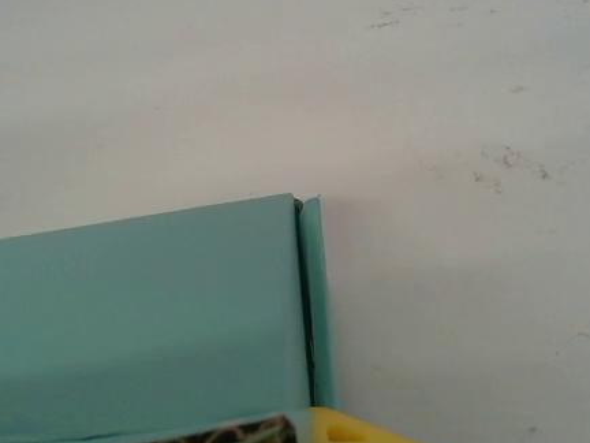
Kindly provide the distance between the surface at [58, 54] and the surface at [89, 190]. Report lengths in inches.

About 5.1 inches

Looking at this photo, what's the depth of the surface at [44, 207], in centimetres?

About 23.9 centimetres

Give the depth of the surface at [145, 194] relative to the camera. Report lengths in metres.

About 0.234 metres

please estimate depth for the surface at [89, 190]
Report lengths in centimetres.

About 24.1 centimetres

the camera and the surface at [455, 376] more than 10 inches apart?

No

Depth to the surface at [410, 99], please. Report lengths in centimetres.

About 24.8 centimetres

